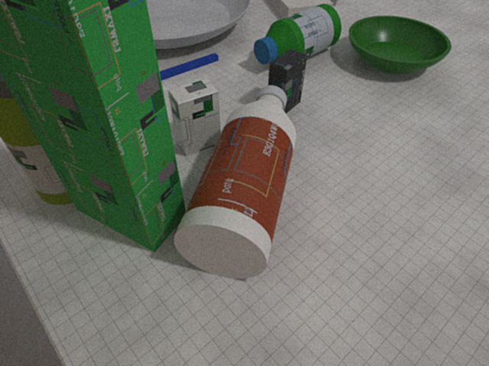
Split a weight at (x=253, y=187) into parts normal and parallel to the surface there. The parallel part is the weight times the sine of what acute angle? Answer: About 25°.
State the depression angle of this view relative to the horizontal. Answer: About 48°.
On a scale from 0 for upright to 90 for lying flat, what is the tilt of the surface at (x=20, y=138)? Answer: About 1°.
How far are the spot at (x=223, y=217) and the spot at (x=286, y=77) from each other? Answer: About 0.194 metres.
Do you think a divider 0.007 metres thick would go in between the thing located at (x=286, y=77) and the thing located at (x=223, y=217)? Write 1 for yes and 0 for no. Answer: 1
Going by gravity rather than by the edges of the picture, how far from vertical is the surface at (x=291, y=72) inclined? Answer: About 1°.
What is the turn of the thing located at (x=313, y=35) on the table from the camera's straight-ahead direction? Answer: About 50°.
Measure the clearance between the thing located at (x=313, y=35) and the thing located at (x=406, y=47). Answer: About 0.009 metres.
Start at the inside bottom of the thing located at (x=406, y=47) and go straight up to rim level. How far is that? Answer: About 0.026 metres.
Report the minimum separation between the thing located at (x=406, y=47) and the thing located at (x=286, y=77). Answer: About 0.099 metres.
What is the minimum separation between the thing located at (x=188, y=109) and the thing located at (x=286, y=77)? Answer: About 0.071 metres.
